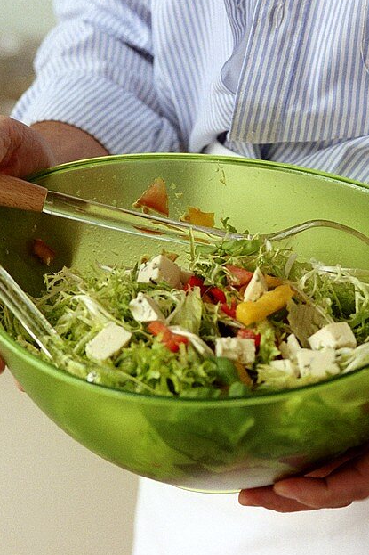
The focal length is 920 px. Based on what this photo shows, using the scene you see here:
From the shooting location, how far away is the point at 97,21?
1065 mm

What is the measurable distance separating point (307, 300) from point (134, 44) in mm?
482

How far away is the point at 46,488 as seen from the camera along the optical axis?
57.2 inches

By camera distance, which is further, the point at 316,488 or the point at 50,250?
the point at 50,250

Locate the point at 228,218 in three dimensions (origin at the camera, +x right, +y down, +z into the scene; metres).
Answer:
(0.04, -0.05, 0.83)

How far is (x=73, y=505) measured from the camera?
1.46 metres

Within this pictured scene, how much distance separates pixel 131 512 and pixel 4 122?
0.84 meters

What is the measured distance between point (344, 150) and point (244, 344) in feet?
0.98

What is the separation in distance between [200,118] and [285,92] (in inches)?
5.6

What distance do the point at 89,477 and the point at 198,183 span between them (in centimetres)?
73

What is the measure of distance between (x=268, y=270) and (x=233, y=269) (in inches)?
1.1

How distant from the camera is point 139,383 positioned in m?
0.61

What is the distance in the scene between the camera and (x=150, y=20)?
1081mm

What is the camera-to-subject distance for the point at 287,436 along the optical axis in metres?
0.58

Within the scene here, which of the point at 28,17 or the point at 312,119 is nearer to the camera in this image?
the point at 312,119

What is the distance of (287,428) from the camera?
58cm

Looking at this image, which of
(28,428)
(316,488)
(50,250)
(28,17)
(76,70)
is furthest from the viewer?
(28,17)

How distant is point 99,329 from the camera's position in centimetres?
68

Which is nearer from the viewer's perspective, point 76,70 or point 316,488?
point 316,488

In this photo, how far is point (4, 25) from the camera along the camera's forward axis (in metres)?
2.19

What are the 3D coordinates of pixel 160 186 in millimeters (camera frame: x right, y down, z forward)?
(-22, -83, 841)

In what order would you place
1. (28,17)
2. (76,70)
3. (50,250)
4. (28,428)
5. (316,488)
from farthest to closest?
(28,17)
(28,428)
(76,70)
(50,250)
(316,488)

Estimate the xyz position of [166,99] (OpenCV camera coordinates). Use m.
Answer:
(-0.02, -0.21, 1.06)
